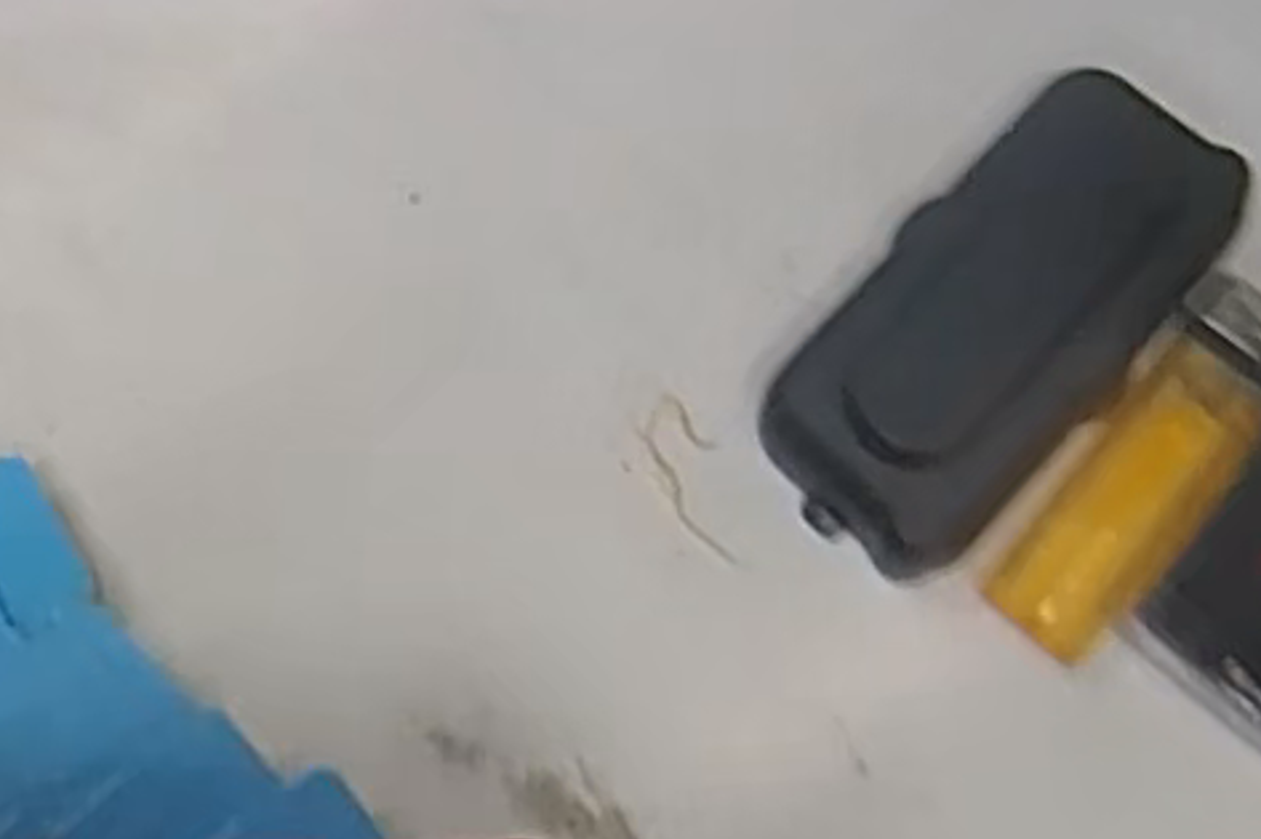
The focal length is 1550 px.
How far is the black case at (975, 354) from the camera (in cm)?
30.4
